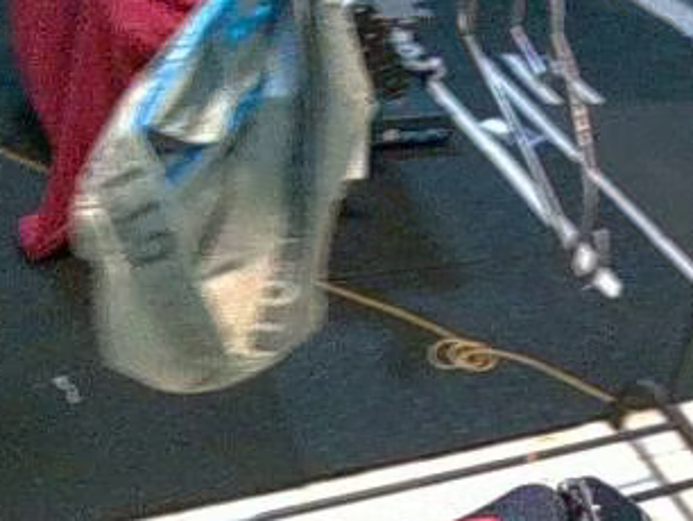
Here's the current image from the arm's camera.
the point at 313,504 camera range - 1133 mm.
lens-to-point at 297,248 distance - 563 mm.
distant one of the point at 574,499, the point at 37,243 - The point at 37,243.
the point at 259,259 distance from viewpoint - 552 mm.
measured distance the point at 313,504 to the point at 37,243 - 650 mm.
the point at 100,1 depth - 1394 mm.
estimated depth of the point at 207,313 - 491 mm.
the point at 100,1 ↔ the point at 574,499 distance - 1404 mm.
